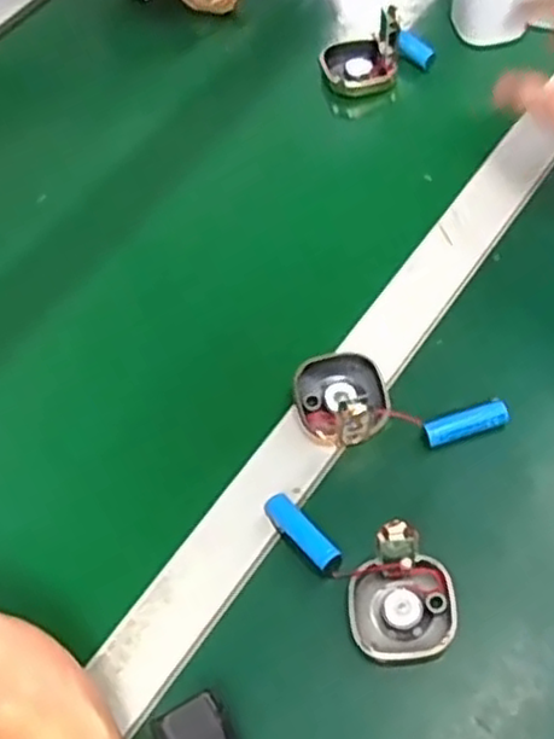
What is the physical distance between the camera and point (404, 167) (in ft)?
1.97

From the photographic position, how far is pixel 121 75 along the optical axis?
27.93 inches

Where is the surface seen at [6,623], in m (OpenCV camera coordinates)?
(-0.118, 0.112, 0.358)

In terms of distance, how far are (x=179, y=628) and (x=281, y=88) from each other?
1.491ft

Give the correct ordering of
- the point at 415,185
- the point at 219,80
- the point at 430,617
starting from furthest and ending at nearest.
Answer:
the point at 219,80
the point at 415,185
the point at 430,617

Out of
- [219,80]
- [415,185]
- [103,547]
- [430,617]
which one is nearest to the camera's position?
[430,617]

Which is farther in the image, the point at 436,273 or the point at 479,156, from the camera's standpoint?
the point at 479,156

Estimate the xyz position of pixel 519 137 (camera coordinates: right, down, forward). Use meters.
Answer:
(0.168, -0.160, 0.555)

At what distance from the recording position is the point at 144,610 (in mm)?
433

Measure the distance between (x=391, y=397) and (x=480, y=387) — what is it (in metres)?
0.06

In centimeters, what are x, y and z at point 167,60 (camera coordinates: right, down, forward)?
(-9.0, -25.8, 71.5)

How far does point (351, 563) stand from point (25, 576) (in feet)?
0.63

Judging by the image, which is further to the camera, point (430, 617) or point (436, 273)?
point (436, 273)

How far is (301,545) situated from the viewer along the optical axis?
431 mm

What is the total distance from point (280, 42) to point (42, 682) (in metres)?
0.56

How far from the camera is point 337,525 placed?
1.509ft

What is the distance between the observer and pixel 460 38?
0.66 metres

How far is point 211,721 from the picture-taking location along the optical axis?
0.36m

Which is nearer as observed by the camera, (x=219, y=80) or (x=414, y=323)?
(x=414, y=323)

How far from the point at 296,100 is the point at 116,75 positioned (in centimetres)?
15.7

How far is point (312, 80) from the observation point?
2.224 ft

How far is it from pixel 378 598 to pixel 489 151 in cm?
33.6

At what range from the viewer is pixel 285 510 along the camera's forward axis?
0.44 meters
